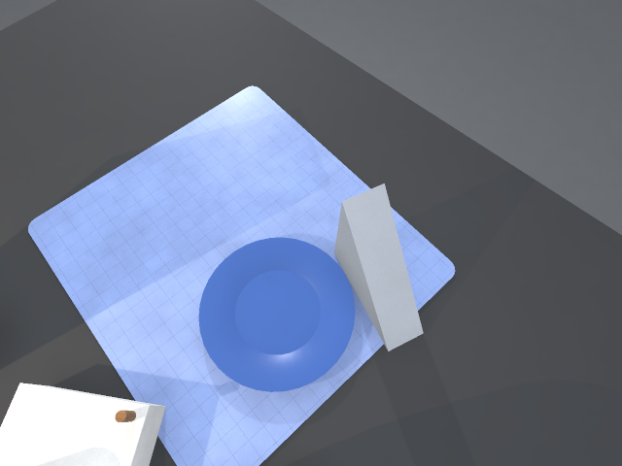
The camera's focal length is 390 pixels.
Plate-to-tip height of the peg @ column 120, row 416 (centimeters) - 2.0 centimeters
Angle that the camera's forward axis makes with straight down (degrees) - 25°
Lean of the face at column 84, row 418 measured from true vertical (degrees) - 90°
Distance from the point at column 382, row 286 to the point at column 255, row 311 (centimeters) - 13.8 centimeters
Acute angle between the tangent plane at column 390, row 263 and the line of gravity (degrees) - 46°
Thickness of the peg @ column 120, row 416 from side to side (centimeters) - 0.9 centimeters
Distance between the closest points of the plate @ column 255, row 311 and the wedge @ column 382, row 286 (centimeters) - 0.4 centimeters
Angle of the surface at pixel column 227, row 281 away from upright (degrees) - 76°
